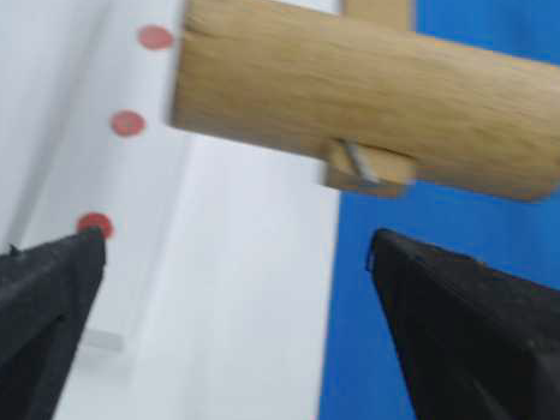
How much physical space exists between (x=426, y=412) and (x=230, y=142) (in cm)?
28.4

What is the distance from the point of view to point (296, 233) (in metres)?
0.381

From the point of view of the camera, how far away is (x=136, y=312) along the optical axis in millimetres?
332

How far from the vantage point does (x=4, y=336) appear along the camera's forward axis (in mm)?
112

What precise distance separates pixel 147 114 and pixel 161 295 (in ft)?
0.313

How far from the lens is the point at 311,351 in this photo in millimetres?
348

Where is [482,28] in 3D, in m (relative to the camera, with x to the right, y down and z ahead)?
(0.127, -0.115, 0.492)

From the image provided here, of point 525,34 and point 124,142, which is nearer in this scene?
point 124,142

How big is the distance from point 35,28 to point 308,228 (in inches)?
7.66

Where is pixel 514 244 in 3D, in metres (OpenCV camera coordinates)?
(0.122, 0.018, 0.406)

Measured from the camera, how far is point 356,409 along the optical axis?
1.116ft

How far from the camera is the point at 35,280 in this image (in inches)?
4.88

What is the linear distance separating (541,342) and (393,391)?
25.9 centimetres

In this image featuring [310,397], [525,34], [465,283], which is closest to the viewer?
[465,283]

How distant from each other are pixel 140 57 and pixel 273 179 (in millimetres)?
97

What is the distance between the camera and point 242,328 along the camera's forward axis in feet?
1.143

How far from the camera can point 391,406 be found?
1.128 ft

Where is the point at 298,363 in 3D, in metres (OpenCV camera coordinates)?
(0.008, 0.069, 0.344)

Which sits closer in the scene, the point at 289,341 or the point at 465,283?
the point at 465,283

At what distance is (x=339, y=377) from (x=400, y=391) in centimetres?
2.8

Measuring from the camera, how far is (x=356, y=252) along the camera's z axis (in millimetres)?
385

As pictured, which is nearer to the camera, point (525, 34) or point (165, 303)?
point (165, 303)

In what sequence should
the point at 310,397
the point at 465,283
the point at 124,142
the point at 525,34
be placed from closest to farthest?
the point at 465,283 < the point at 310,397 < the point at 124,142 < the point at 525,34
